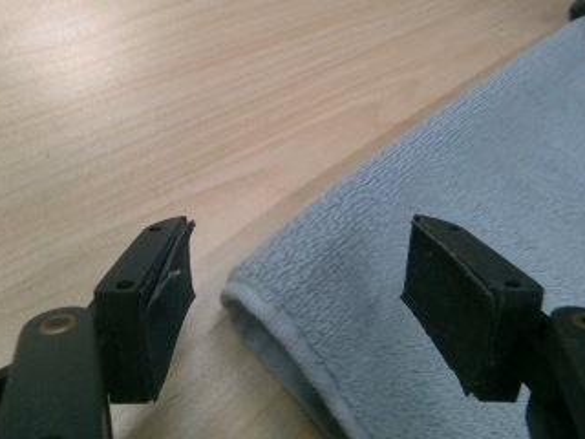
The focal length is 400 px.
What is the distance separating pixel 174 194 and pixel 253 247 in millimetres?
36

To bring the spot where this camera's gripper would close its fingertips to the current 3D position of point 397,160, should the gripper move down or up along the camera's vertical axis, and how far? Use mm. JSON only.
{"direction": "up", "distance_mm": 32}

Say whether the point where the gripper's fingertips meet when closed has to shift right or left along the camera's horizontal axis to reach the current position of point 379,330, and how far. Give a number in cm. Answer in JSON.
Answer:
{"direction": "right", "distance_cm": 2.4}

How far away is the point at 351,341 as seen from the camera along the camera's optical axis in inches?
4.26

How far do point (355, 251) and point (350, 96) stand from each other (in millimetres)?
108

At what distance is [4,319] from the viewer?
0.359 feet

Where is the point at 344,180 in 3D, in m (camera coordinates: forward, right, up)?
(0.143, 0.018, 0.014)

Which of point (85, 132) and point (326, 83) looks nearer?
point (85, 132)

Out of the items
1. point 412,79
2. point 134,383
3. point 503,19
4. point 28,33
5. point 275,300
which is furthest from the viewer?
point 503,19

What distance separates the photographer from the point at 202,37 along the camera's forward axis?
20.0cm

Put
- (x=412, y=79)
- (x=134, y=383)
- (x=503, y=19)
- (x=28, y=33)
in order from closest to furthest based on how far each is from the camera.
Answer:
(x=134, y=383) → (x=28, y=33) → (x=412, y=79) → (x=503, y=19)

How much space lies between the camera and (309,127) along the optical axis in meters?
0.185

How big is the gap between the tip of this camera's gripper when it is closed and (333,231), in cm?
1.6

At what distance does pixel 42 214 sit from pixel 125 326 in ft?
0.283

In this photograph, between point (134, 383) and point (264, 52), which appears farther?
point (264, 52)

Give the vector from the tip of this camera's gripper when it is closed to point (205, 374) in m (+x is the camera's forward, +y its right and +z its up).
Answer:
(0.004, -0.027, -0.039)

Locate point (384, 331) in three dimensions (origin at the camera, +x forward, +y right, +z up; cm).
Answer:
(11.7, 2.6, -3.2)

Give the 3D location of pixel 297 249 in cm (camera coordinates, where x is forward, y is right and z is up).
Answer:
(11.3, 0.1, -0.9)

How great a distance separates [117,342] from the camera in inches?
2.63

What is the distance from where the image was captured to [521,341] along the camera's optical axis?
0.233ft

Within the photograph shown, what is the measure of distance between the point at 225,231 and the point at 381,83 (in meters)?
0.129

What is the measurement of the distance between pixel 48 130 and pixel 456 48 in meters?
0.240

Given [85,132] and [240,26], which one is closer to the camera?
[85,132]

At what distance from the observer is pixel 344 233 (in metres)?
0.127

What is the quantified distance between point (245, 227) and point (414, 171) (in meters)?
0.074

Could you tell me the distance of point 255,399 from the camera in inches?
4.64

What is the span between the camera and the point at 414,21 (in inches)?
10.41
